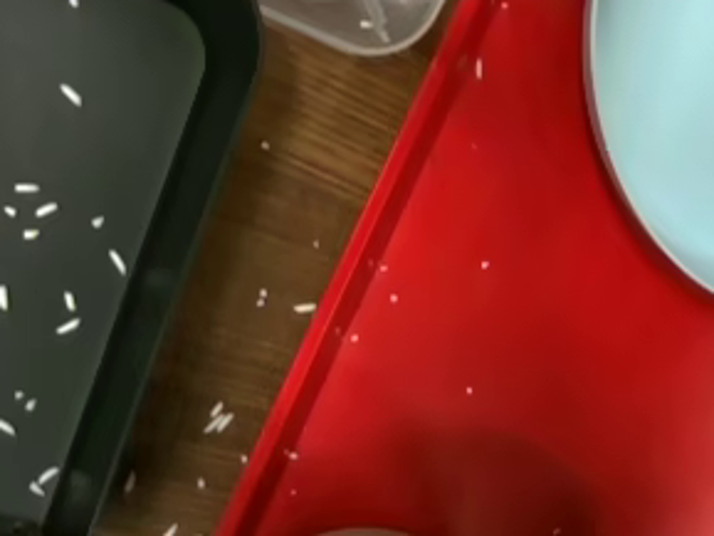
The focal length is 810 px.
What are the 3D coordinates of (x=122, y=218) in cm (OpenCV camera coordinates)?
(-6.3, -1.3, 22.7)

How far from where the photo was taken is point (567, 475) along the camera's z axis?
0.898 feet

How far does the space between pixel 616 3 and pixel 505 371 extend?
0.407ft

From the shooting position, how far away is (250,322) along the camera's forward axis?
24.2 cm

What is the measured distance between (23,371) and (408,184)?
12.0 cm

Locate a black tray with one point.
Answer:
[124, 109]

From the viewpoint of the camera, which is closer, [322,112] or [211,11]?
[211,11]

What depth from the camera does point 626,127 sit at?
25.8 centimetres

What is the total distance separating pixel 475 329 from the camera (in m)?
0.258

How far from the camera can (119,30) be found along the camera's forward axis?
0.221 metres

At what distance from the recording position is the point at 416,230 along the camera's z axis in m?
0.249

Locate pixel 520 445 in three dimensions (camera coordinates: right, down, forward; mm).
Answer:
(56, 61, 267)

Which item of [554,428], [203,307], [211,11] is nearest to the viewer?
[211,11]

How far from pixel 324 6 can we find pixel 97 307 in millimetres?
105

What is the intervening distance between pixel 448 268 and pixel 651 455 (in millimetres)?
108

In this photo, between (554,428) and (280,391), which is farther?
(554,428)

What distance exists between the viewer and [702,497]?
29.0 centimetres

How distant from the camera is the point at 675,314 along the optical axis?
0.907 ft
